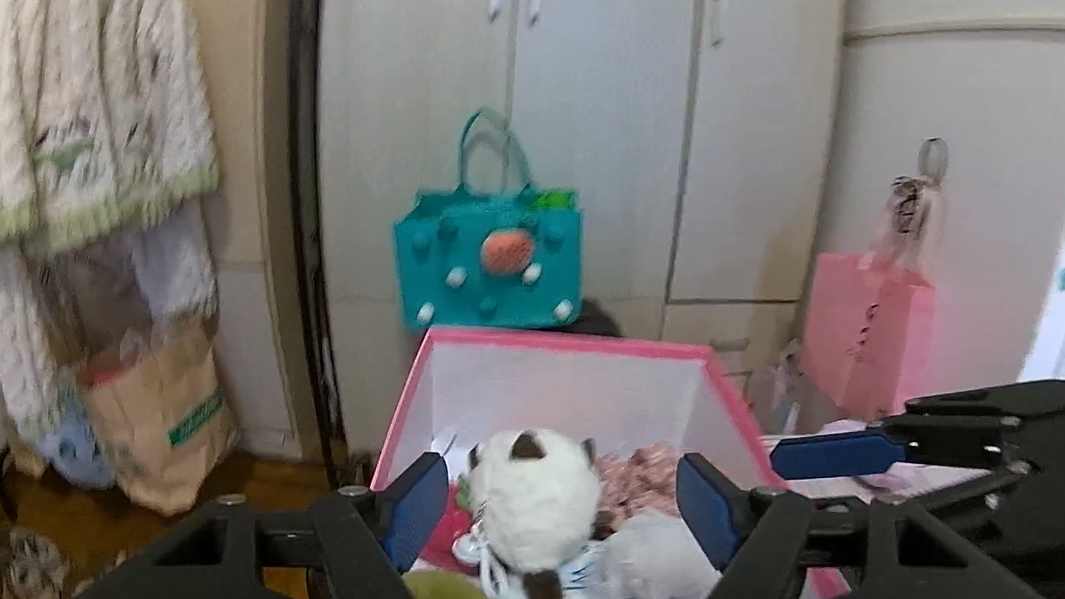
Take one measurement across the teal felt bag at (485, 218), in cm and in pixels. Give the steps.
True size ≈ 27.9 cm
Opposite edges: (402, 219), (581, 217)
Size in the image = sqrt((581 - 402)^2 + (219 - 217)^2) = 179 px
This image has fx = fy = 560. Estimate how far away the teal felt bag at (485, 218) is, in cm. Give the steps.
Distance = focal length * true size / size in the image = 560 * 27.9 / 179 = 87.3 cm
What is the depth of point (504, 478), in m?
0.297
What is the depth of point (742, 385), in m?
1.310
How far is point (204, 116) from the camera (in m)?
0.852
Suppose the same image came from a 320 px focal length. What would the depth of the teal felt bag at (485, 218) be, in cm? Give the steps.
Distance = focal length * true size / size in the image = 320 * 27.9 / 179 = 49.9 cm
